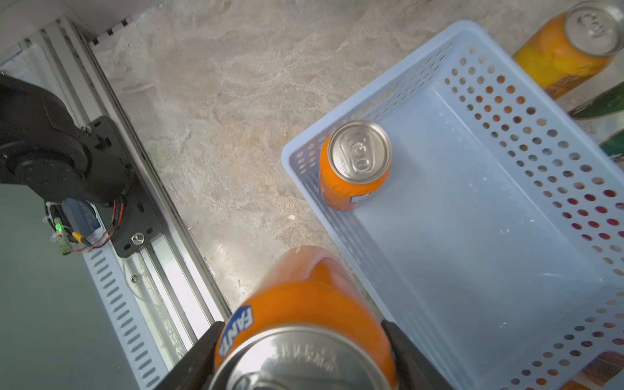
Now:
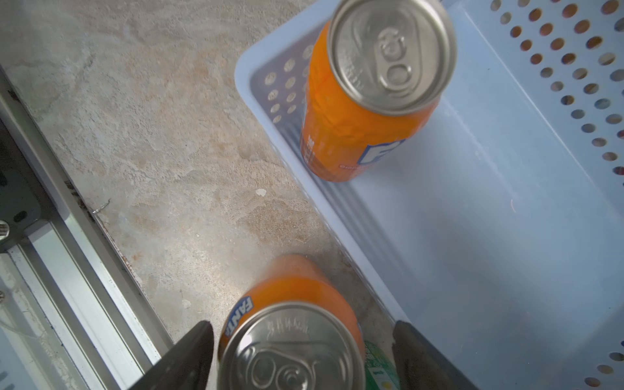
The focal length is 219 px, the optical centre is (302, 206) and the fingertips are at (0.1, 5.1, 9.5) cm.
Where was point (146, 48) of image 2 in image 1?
[222, 126]
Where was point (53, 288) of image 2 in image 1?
[163, 275]
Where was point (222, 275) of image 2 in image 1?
[265, 272]
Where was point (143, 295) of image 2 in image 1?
[215, 282]
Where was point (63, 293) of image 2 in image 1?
[168, 279]
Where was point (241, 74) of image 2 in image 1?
[284, 156]
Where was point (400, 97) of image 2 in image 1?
[363, 174]
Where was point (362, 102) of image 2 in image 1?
[344, 178]
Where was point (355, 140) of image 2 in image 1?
[344, 193]
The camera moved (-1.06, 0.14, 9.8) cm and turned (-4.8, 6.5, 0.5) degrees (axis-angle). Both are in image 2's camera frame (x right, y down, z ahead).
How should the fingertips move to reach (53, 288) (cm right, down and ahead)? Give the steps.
Match in image 1: (163, 275)
Lens distortion: small
Without the rotation = (163, 275) rotated by (4.8, -6.5, -0.5) degrees = (130, 261)
Disparity in x = 130 - 53 = 77 px
Pixels from centre = 130 - 302 = -172 px
Depth = (focal length * move right - pixels from centre * move ahead) / disparity = (219 * (-1.06) - (-172) * 9.8) / 77 = (-232.14 - (-1685.6)) / 77 = 1453.46 / 77 = 18.9 cm
Right of the camera: about -21.6 cm
Down from the camera: about 6.6 cm
From the fingertips = (right, down, depth) - fingertips = (-21.6, 6.6, 18.9) - (0.1, 5.1, 9.5) = (-21.7, 1.5, 9.4) cm
Would closing now pinch that exact spot? no
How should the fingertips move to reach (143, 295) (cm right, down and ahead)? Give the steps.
Match in image 1: (215, 282)
Lens distortion: small
Without the rotation = (215, 282) rotated by (4.8, -6.5, -0.5) degrees = (188, 266)
Disparity in x = 188 - 143 = 45 px
Pixels from centre = 188 - 302 = -114 px
Depth = (focal length * move right - pixels from centre * move ahead) / disparity = (219 * (-1.06) - (-114) * 9.8) / 45 = (-232.14 - (-1117.2)) / 45 = 885.06 / 45 = 19.7 cm
Right of the camera: about -14.3 cm
Down from the camera: about 7.4 cm
From the fingertips = (right, down, depth) - fingertips = (-14.3, 7.4, 19.7) - (0.1, 5.1, 9.5) = (-14.4, 2.3, 10.2) cm
Would closing now pinch that exact spot? no
